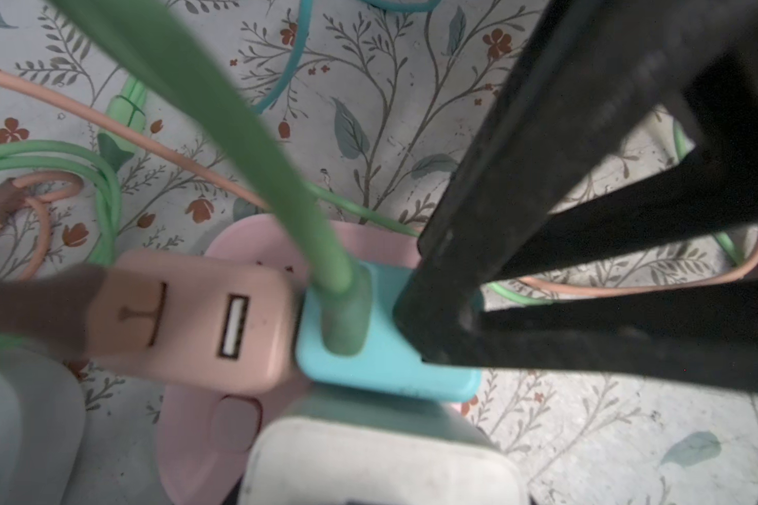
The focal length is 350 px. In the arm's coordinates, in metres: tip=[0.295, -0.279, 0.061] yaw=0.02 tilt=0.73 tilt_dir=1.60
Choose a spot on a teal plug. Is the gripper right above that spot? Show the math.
Teal plug: pixel (387, 367)
Where the gripper would land: (374, 417)
Offset right in the picture ≈ 0.003 m
Offset up in the picture ≈ 0.022 m
Picture right, in the arm's axes = (cos(yaw), sin(yaw)) = (cos(0.02), sin(0.02)) = (1.000, 0.020)
Picture up, in the arm's axes = (-sin(yaw), cos(yaw)) = (-0.020, 1.000)
Move = offset right × picture right + offset up × picture up = 0.003 × (1.000, 0.020) + 0.022 × (-0.020, 1.000) = (0.003, 0.022) m
Goal = tip + move = (0.295, -0.279) + (0.003, 0.022) = (0.298, -0.257) m
Length of the move = √(0.003² + 0.022²) = 0.022 m
Lined up (within 0.02 m)? 0.022 ≥ 0.02, so no
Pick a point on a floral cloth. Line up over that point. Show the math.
Floral cloth: pixel (665, 470)
Where the gripper would land: (374, 417)
Offset right in the picture ≈ 0.117 m
Offset up in the picture ≈ -0.019 m
Picture right, in the arm's axes = (cos(yaw), sin(yaw)) = (cos(0.02), sin(0.02)) = (1.000, 0.020)
Picture up, in the arm's axes = (-sin(yaw), cos(yaw)) = (-0.020, 1.000)
Move = offset right × picture right + offset up × picture up = 0.117 × (1.000, 0.020) + (-0.019) × (-0.020, 1.000) = (0.117, -0.017) m
Goal = tip + move = (0.295, -0.279) + (0.117, -0.017) = (0.412, -0.296) m
Length of the move = √(0.117² + (-0.017)²) = 0.118 m
Lined up already (within 0.02 m)? 0.118 ≥ 0.02, so no
